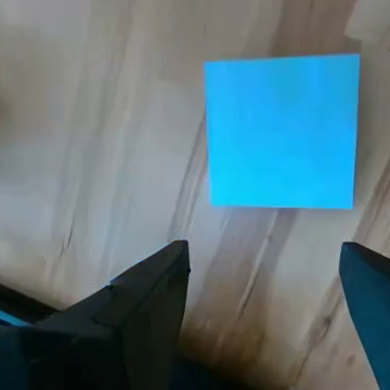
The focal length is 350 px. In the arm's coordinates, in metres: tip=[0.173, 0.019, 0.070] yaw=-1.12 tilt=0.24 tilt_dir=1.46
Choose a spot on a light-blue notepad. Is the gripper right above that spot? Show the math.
Light-blue notepad: pixel (283, 131)
Where the gripper would land: (289, 204)
Gap right in the image ≈ -0.004 m
Gap up in the image ≈ 0.038 m
Image right, in the arm's axes = (cos(yaw), sin(yaw)) = (cos(-1.12), sin(-1.12)) = (0.436, -0.900)
Image up, in the arm's axes = (-sin(yaw), cos(yaw)) = (0.900, 0.436)
Move = gap right × image right + gap up × image up = -0.004 × (0.436, -0.900) + 0.038 × (0.900, 0.436) = (0.032, 0.020) m
New position = tip + move = (0.173, 0.019) + (0.032, 0.020) = (0.205, 0.039) m
Length of the move = √(0.032² + 0.020²) = 0.038 m
Lined up (within 0.02 m)? 0.038 ≥ 0.02, so no
